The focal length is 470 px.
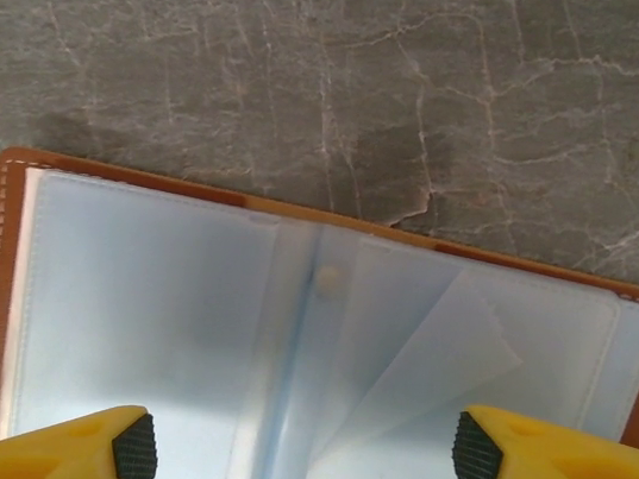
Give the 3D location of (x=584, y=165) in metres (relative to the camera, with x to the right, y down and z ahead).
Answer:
(0.056, -0.016, 0.100)

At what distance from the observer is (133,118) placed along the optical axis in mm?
111

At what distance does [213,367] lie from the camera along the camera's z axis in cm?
10.3

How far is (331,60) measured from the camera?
0.104 metres

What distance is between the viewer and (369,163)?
0.106 metres

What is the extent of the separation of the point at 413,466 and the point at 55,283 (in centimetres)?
9.0

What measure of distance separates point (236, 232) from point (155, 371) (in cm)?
3.8

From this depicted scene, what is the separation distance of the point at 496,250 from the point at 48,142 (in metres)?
0.112

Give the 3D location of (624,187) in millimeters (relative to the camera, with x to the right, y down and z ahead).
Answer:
(64, -11, 100)

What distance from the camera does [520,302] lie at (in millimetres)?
95

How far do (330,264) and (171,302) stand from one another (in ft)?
0.119

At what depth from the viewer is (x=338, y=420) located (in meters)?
0.103

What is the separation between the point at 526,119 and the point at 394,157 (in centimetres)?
2.9

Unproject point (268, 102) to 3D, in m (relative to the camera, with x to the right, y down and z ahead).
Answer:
(-0.012, -0.031, 0.107)

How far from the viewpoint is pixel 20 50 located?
0.371 feet

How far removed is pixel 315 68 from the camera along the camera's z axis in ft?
0.343

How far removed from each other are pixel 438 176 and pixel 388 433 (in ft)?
0.190

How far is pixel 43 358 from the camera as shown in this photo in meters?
0.105
